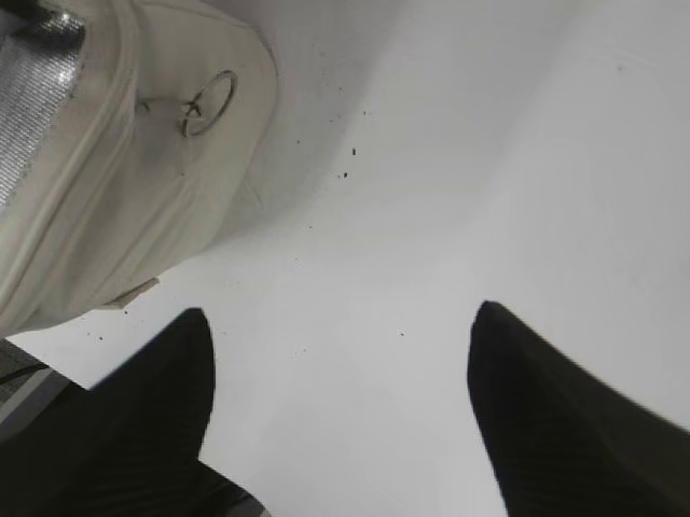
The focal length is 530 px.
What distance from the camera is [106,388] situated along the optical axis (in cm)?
8.6

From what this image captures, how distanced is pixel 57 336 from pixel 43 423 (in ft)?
0.933

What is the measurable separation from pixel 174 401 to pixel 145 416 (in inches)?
0.48

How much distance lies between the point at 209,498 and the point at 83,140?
0.817 ft

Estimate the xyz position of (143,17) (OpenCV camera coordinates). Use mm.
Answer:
(-65, -70, 169)

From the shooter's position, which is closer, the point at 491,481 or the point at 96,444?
the point at 96,444

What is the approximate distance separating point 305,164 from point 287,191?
0.017 m

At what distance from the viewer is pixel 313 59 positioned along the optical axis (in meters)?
0.253

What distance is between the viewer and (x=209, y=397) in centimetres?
11.8

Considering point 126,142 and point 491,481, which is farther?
point 491,481

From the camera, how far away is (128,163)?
0.180 meters

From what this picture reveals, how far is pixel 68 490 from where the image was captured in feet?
0.199

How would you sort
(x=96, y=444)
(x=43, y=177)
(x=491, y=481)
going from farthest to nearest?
1. (x=491, y=481)
2. (x=43, y=177)
3. (x=96, y=444)

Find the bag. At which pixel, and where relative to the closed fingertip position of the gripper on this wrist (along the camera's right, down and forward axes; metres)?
[109,206], offset (-0.079, -0.036, 0.058)

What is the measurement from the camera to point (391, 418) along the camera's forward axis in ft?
0.914

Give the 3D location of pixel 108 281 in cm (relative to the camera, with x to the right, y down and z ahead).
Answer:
(-9.0, 1.6, 20.0)

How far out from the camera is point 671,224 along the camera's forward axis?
0.749 feet

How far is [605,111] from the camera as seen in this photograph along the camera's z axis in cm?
22.6
